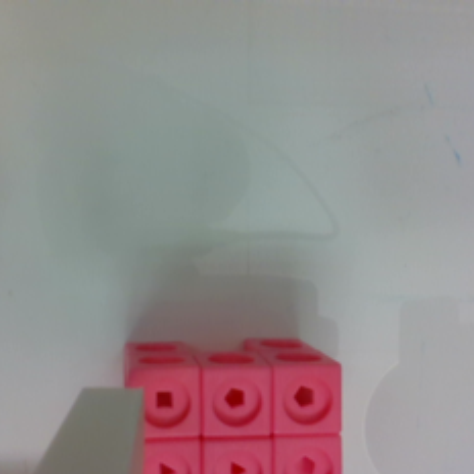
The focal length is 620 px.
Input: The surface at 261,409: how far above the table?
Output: Approximately 38 millimetres
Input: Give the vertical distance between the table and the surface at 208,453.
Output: Approximately 37 millimetres
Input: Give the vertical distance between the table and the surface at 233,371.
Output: Approximately 38 millimetres
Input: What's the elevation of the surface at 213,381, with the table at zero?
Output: Approximately 38 millimetres
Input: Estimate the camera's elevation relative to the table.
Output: Approximately 207 millimetres
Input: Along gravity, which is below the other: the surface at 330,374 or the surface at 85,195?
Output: The surface at 85,195
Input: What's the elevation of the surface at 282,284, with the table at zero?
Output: Approximately 0 millimetres
